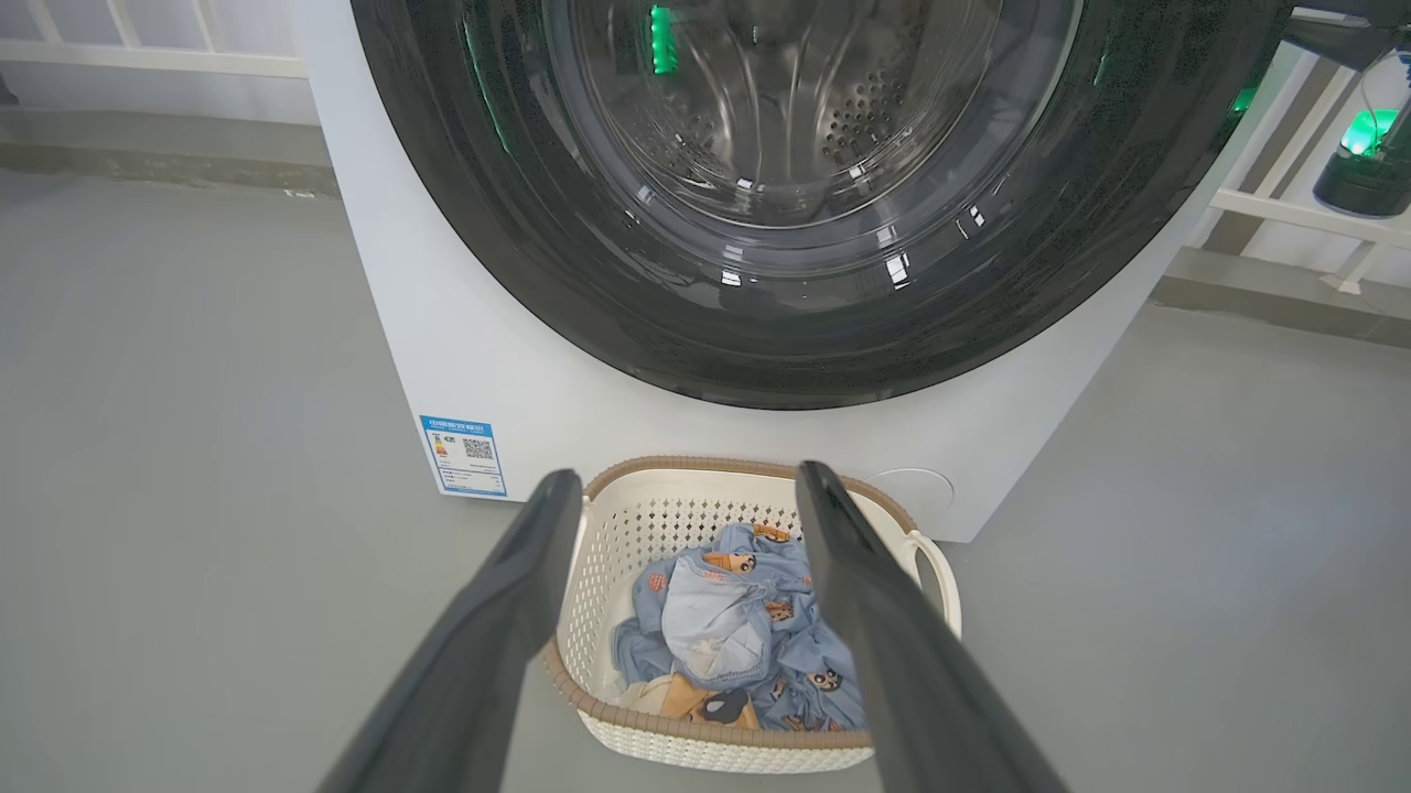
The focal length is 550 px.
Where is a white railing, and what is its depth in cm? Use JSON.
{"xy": [173, 58], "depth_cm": 100.8}
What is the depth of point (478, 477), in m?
0.535
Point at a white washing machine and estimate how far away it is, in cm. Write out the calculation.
Pixel: (766, 229)
Edges: (366, 270), (1162, 270)
Span in pixels = 1162 - 366 = 796 px
Actual span ≈ 55.9 cm
Depth = focal length × actual span / span in pixels = 550 × 55.9 / 796 = 38.6 cm
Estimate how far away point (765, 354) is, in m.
0.391
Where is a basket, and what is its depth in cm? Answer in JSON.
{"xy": [664, 499], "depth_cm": 49.4}
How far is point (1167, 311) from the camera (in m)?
1.143
